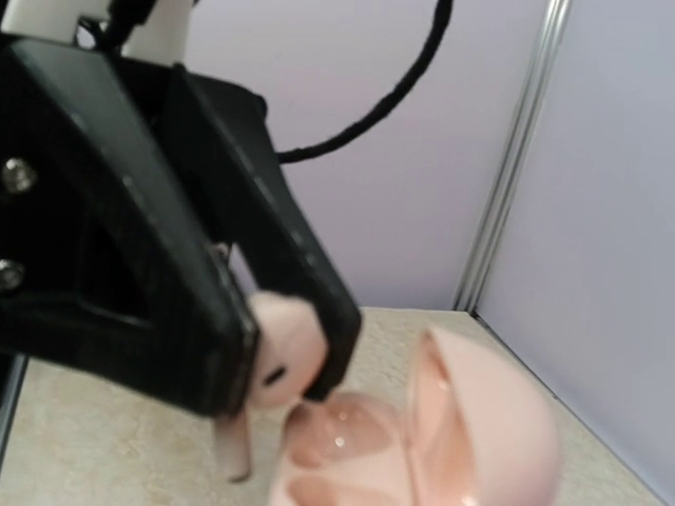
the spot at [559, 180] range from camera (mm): 838
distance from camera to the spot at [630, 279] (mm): 692
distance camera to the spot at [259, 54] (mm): 727
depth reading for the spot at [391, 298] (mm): 979
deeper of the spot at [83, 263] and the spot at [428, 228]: spot at [428, 228]
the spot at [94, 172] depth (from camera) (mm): 77
